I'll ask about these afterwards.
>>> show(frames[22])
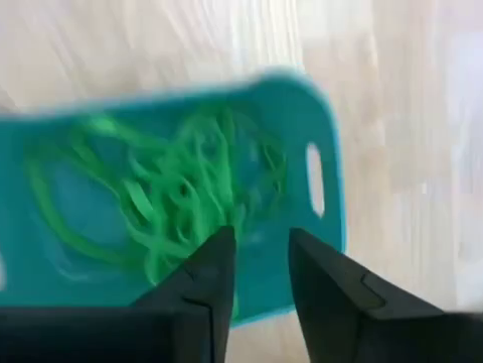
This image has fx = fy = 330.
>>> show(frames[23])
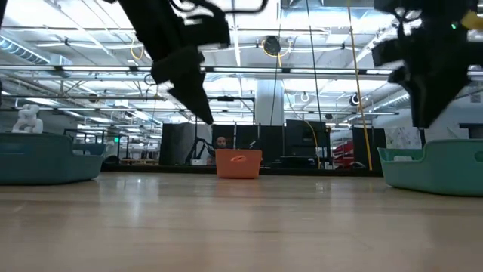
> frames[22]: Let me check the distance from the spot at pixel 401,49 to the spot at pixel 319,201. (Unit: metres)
0.105 m
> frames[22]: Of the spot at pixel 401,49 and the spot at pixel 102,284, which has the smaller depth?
the spot at pixel 102,284
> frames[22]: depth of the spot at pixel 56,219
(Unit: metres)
0.170 m
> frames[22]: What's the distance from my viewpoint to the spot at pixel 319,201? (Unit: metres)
0.200 m
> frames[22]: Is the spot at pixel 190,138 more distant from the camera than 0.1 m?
yep
